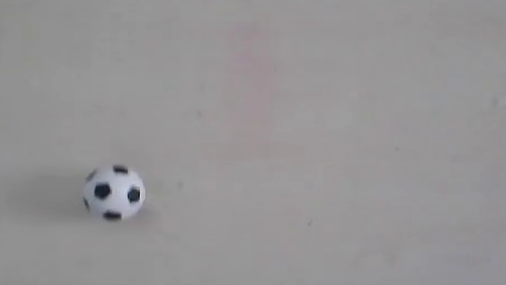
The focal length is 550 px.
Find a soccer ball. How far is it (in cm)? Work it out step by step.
Pixel: (113, 191)
Endpoints: (83, 192), (144, 192)
Size in the image = 144 - 83 = 61 px
Real size ≈ 3.4 cm
Depth = focal length × real size / size in the image = 550 × 3.4 / 61 = 30.7 cm
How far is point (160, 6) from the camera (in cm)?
39.0
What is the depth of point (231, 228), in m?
0.34
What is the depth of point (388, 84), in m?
0.35
